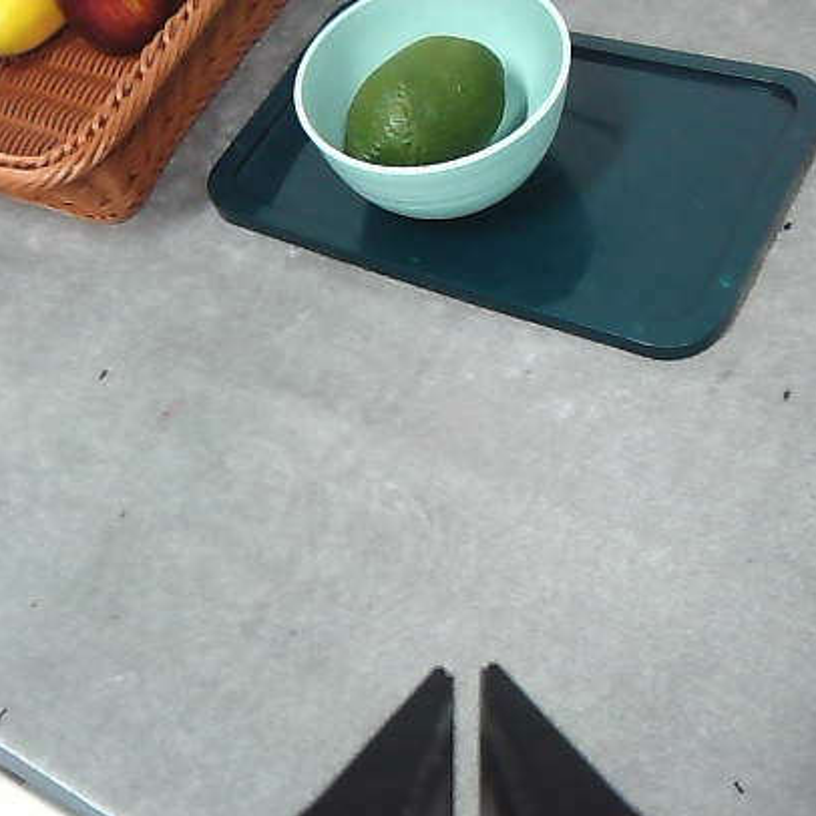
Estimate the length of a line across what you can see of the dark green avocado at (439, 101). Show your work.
True span ≈ 6.6 cm
Edges: (352, 101), (503, 101)
Apparent span = 503 - 352 = 151 px
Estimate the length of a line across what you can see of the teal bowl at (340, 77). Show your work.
True span ≈ 11.3 cm
Edges: (294, 110), (561, 110)
Apparent span = 561 - 294 = 267 px
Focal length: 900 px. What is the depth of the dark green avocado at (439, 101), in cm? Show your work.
Depth = focal length · true span / apparent span = 900 · 6.6 / 151 = 39.3 cm
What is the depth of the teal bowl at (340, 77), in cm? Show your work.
Depth = focal length · true span / apparent span = 900 · 11.3 / 267 = 38.1 cm
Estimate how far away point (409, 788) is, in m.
0.088
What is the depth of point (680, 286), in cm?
38.4
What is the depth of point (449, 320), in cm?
40.2
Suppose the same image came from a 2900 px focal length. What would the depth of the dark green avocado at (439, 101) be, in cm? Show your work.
Depth = focal length · true span / apparent span = 2900 · 6.6 / 151 = 126.8 cm
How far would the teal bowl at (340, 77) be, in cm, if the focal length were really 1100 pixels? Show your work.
Depth = focal length · true span / apparent span = 1100 · 11.3 / 267 = 46.6 cm
